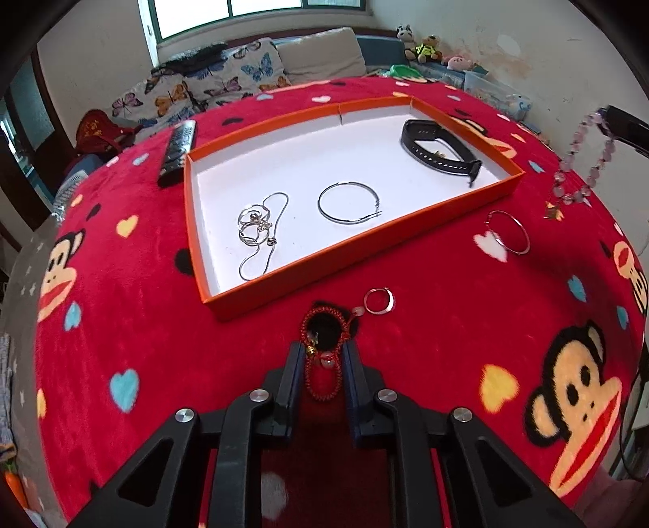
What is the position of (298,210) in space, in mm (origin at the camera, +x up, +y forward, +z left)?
(56, 190, 21)

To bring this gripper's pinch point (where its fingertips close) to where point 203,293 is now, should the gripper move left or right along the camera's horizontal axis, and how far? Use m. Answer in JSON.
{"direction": "left", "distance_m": 0.067}

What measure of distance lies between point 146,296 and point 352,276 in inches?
6.18

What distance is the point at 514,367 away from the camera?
121mm

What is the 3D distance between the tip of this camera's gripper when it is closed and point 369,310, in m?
0.04

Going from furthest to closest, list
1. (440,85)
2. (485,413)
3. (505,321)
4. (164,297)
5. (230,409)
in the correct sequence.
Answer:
(440,85), (164,297), (505,321), (485,413), (230,409)

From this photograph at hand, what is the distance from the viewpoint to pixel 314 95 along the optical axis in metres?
0.34

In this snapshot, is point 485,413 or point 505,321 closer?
point 485,413

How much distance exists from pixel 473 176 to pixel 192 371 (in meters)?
0.28

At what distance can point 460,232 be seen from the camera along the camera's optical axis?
0.17 m

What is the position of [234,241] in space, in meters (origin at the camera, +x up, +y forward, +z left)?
(0.031, 0.179, 0.069)

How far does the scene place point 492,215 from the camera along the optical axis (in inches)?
7.25

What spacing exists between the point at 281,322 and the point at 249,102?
398 mm

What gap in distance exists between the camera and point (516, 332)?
132 millimetres

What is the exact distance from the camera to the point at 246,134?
0.740 feet

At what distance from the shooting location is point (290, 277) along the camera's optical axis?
140 millimetres

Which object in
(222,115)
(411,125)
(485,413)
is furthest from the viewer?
(222,115)

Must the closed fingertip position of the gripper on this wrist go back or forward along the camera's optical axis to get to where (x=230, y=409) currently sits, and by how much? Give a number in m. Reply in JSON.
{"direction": "back", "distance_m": 0.061}

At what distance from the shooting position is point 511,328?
0.13m

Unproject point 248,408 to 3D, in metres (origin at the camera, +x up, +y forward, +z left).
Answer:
(-0.041, 0.070, 0.025)

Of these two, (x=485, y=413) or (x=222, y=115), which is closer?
(x=485, y=413)

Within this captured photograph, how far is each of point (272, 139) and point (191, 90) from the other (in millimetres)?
1462

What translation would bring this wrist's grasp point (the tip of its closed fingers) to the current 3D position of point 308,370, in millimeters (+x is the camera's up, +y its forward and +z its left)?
(-13, 0, 9)

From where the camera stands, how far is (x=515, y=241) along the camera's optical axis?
0.559 ft

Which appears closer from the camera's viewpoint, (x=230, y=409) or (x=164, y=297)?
(x=230, y=409)

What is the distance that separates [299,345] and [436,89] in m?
0.60

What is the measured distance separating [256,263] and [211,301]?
0.169 feet
